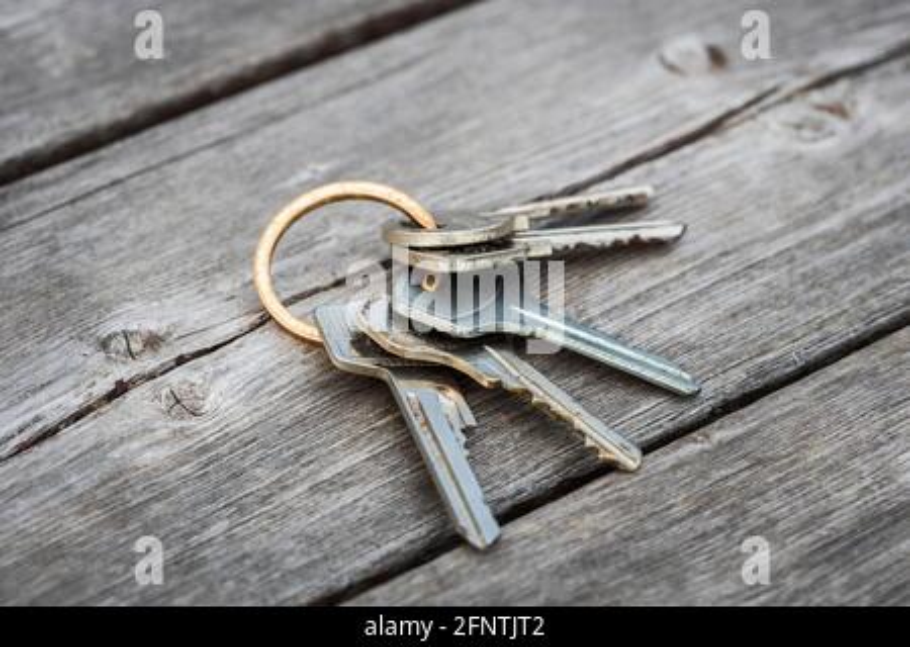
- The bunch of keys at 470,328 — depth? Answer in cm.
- 27.5 centimetres
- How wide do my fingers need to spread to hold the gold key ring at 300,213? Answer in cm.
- 2.9 centimetres
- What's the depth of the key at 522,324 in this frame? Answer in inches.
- 11.0 inches
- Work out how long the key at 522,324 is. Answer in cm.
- 5.5 centimetres
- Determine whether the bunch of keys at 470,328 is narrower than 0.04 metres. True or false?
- false
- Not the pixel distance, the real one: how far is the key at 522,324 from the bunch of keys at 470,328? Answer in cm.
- 1.0 centimetres
